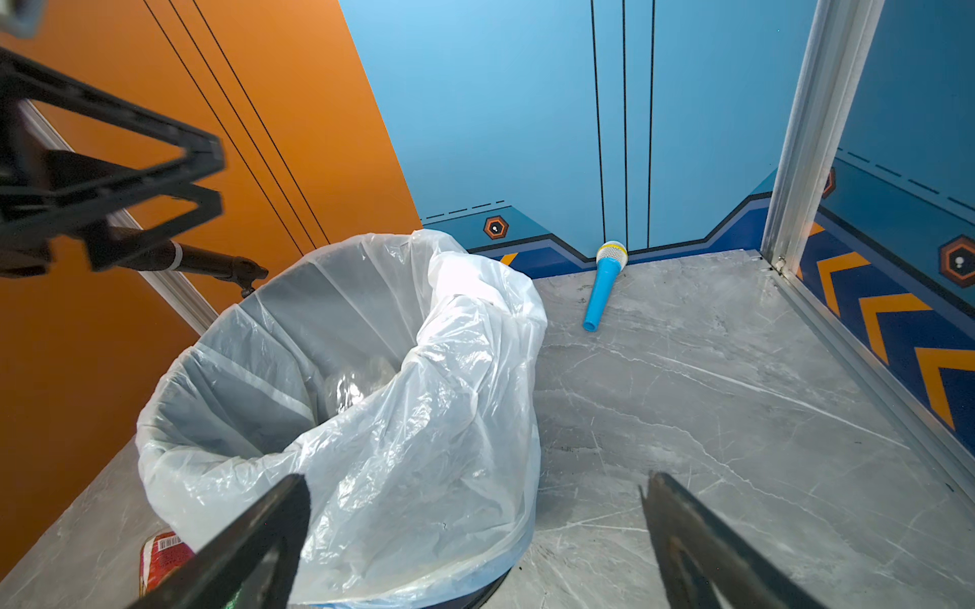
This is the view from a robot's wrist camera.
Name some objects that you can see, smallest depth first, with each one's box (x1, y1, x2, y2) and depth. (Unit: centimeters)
- trash bin with white plastic bag: [136, 230, 547, 607]; 20.1 cm
- red snack package: [139, 530, 194, 597]; 36.6 cm
- blue toy microphone: [583, 241, 628, 332]; 58.2 cm

